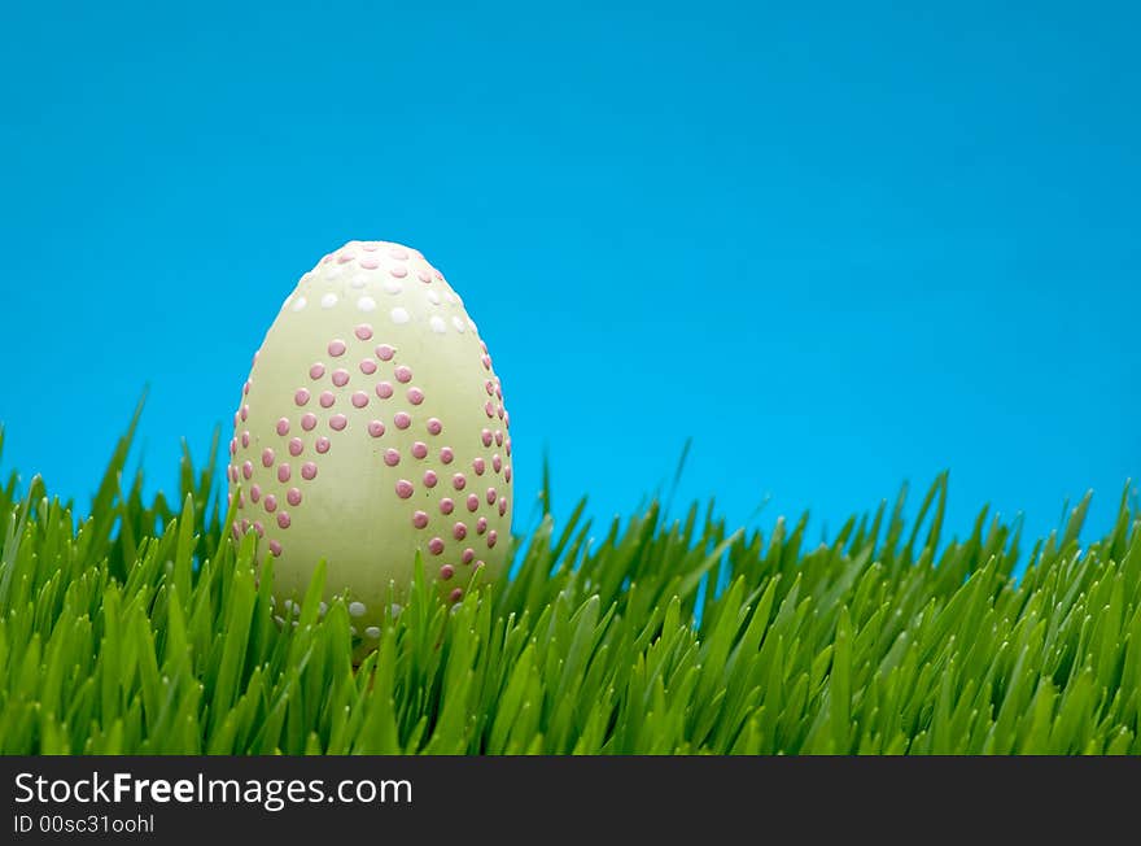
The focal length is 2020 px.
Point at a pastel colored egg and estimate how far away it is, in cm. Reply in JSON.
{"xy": [371, 436], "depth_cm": 31.3}
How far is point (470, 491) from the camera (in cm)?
32.1
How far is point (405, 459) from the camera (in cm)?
31.5
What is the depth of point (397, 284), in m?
0.324
